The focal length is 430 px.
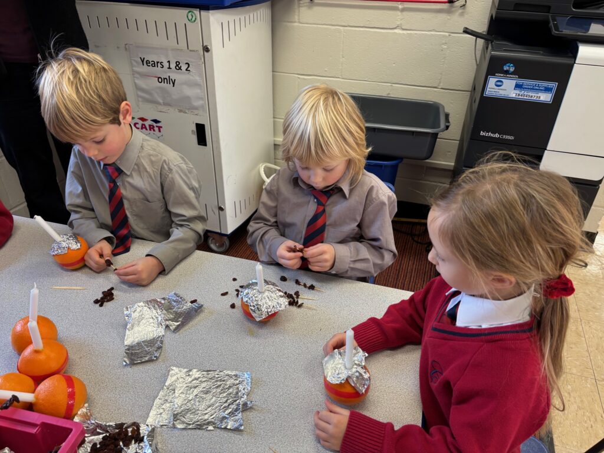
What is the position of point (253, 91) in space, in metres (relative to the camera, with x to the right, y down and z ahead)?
(-0.25, -0.71, 2.26)

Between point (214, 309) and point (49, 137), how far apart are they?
5.50ft

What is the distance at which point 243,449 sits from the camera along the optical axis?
69 centimetres

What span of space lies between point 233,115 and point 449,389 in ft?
5.51

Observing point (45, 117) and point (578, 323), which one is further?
point (578, 323)

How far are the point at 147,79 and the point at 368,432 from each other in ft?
6.04

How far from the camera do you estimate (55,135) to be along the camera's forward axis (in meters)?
1.14

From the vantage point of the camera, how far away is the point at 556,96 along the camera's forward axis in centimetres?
162

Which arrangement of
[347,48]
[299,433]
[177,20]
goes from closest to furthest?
[299,433] → [177,20] → [347,48]

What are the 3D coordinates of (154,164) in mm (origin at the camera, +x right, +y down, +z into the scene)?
(-438, -184, 1279)

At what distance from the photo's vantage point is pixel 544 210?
631 millimetres

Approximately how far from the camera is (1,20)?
5.57 feet

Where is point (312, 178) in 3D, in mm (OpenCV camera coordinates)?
(29, -127, 1142)

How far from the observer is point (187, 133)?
206 cm

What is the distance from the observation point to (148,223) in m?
1.37

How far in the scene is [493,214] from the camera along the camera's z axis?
2.14ft

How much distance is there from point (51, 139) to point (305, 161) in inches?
65.3

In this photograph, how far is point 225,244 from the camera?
2.38m

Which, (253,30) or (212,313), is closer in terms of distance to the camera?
(212,313)

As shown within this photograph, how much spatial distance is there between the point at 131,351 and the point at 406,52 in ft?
6.66

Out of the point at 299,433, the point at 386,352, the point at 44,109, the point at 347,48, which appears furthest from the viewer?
the point at 347,48

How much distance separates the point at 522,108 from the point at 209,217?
5.07ft

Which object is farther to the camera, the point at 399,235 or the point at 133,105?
the point at 399,235
